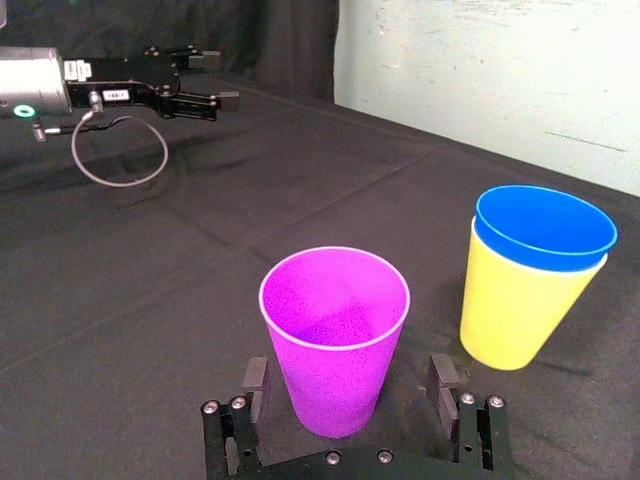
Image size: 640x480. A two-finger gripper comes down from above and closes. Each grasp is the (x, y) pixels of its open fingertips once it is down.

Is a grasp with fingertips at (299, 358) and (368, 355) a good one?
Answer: No

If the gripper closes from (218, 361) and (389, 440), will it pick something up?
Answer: No

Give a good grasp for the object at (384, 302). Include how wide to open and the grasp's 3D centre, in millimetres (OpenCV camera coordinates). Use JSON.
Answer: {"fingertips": [[242, 335], [424, 338]], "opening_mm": 86, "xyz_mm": [4, 43, 185]}

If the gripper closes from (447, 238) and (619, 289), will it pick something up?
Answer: Yes

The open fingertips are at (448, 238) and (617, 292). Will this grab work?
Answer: Yes

